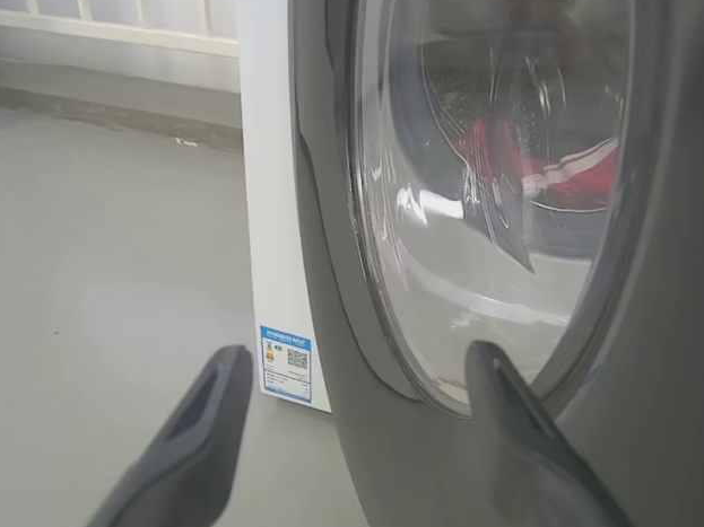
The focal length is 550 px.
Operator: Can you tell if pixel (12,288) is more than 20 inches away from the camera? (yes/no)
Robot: Yes
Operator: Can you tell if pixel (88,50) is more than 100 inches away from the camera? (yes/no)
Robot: No
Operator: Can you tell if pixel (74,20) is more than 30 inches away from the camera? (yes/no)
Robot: Yes
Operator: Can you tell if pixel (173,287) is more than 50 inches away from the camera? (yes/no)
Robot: No
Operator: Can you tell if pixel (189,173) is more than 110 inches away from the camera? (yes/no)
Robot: No
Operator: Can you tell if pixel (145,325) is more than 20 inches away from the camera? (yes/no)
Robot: Yes
